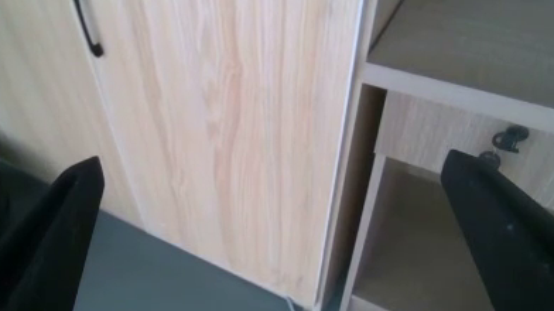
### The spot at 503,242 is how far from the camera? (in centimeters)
Somewhere near 10.8 cm.

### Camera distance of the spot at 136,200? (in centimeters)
Somewhere near 97.4 cm.

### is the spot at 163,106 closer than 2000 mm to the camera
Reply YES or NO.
YES

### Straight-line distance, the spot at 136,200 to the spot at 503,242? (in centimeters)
Just about 93.9 cm.

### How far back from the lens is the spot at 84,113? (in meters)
0.838 m.

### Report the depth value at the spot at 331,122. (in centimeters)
Close to 61.6 cm.

